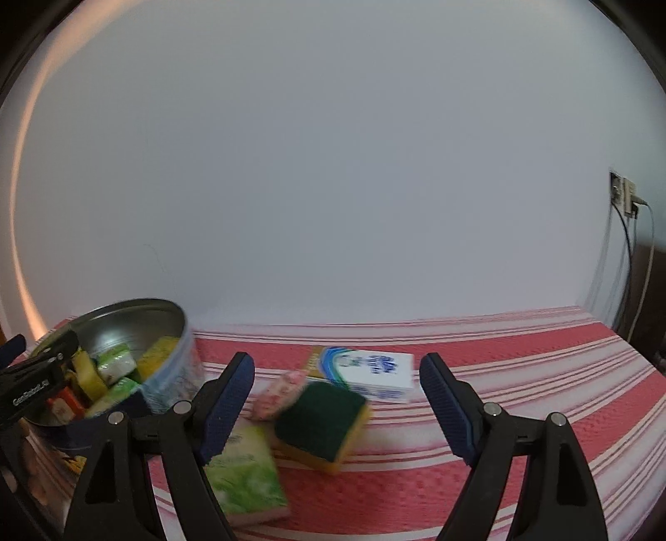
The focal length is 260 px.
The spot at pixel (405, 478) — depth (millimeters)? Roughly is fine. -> 157 mm
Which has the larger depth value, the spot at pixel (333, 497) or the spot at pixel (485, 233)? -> the spot at pixel (485, 233)
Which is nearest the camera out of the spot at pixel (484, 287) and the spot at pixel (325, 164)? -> the spot at pixel (325, 164)
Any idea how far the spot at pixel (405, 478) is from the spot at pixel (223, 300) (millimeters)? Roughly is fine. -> 337 mm
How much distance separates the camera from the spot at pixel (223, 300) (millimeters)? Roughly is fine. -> 367 mm
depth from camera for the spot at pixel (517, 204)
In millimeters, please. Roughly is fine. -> 298 mm
